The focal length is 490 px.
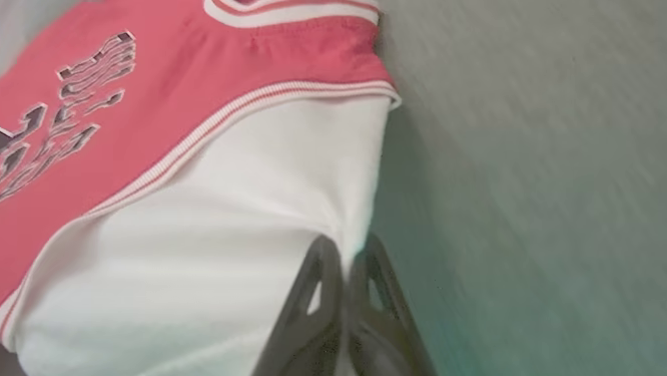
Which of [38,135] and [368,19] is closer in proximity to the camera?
[368,19]

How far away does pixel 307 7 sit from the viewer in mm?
222

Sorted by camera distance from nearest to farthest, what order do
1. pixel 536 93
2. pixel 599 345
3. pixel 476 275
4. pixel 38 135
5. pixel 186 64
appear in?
pixel 599 345
pixel 476 275
pixel 536 93
pixel 186 64
pixel 38 135

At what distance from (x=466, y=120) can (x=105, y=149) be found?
0.168m

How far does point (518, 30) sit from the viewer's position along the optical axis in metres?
0.201

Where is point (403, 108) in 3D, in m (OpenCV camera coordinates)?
(0.028, -0.032, 0.203)

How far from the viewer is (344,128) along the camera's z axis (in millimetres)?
158

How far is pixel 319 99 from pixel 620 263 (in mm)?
107

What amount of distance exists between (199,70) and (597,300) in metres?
0.198

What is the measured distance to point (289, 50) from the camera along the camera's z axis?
0.215 m

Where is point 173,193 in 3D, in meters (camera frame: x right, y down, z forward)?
(-0.049, 0.002, 0.154)

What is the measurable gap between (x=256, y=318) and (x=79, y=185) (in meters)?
0.144

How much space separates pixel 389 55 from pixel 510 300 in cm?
12.1

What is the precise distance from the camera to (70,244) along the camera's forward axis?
15.4 centimetres

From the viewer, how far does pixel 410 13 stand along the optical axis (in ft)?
0.760

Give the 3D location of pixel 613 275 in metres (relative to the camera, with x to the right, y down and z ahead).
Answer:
(0.082, 0.026, 0.142)

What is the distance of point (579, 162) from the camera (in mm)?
163

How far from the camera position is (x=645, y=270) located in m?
0.139

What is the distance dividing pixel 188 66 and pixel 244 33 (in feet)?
0.116

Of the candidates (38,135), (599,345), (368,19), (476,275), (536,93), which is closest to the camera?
(599,345)

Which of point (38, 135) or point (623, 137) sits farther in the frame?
point (38, 135)

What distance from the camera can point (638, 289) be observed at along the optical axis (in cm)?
13.8

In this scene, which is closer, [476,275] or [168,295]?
[168,295]
